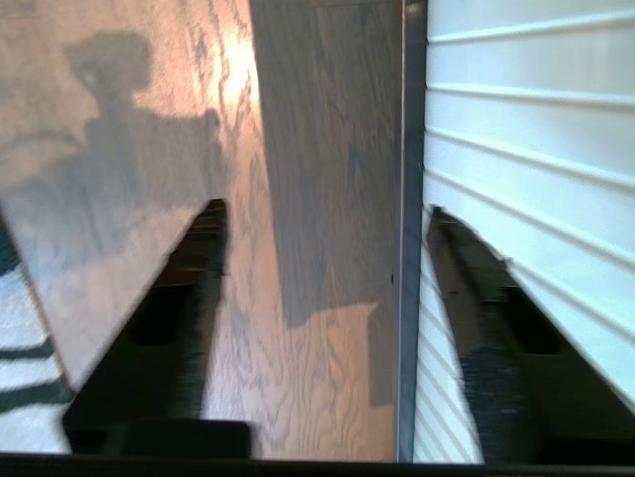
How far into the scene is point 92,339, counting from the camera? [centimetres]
51.6
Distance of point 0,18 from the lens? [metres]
0.379
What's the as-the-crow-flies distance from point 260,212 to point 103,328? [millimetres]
245
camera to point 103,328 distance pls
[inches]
20.2
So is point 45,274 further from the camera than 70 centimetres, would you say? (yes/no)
no
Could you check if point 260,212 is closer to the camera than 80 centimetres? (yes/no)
yes
